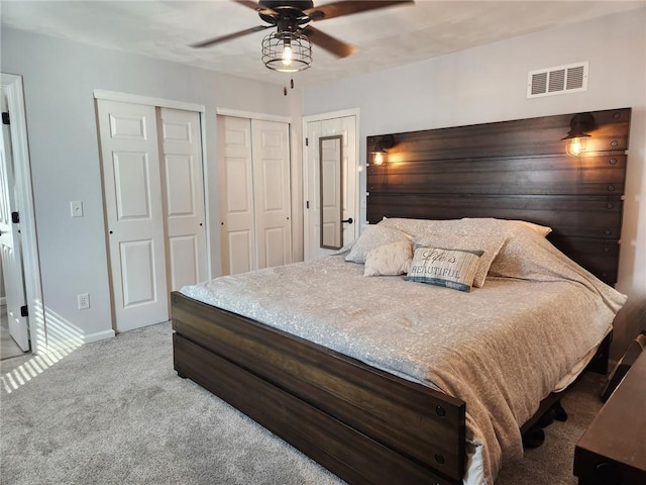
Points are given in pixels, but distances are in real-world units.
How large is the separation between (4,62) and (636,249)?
14.8 feet

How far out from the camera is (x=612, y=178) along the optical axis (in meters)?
2.68

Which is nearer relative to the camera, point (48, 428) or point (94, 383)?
point (48, 428)

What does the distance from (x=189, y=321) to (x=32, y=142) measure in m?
1.85

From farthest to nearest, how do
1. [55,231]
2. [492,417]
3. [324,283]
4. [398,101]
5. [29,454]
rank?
[398,101] > [55,231] > [324,283] > [29,454] > [492,417]

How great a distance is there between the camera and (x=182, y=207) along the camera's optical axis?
3949 mm

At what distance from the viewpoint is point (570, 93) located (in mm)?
2885

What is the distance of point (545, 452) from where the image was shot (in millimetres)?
1985

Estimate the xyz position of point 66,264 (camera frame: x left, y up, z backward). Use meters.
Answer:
(2.05, -0.17, -3.25)

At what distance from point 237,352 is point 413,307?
1.00 m

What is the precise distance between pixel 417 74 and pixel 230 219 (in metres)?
2.33

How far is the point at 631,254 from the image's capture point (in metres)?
2.73

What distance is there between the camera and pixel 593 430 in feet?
3.32

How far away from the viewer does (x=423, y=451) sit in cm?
147

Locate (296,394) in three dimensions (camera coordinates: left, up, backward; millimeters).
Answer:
(129, -731, -1963)

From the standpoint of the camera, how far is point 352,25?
2.79m

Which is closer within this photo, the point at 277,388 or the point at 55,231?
the point at 277,388

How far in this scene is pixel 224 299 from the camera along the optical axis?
7.96ft

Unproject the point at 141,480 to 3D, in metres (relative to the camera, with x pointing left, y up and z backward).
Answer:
(0.80, -1.06, -1.81)

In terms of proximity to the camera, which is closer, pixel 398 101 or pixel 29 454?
pixel 29 454

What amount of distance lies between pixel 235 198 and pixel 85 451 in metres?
2.79

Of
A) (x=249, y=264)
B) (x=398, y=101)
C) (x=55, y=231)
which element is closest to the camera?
(x=55, y=231)

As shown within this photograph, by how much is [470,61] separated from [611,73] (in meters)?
1.00
